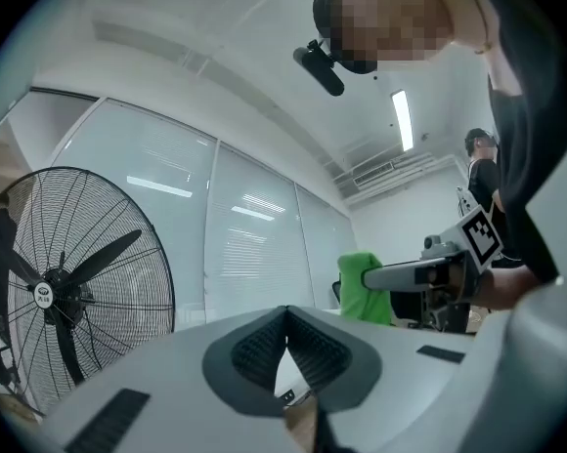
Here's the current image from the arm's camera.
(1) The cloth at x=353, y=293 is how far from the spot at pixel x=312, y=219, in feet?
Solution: 5.9
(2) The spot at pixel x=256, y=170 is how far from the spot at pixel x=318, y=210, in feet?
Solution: 3.6
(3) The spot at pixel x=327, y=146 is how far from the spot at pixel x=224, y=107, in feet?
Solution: 6.2
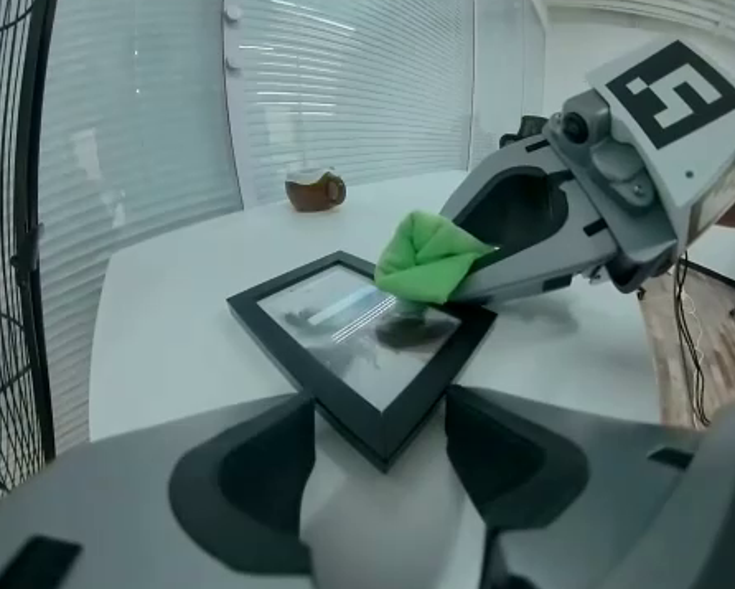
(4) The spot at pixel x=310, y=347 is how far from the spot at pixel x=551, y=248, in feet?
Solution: 0.5
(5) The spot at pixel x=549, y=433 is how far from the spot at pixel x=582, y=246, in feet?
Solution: 0.3
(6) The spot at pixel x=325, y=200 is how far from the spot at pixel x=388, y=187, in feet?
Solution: 0.8
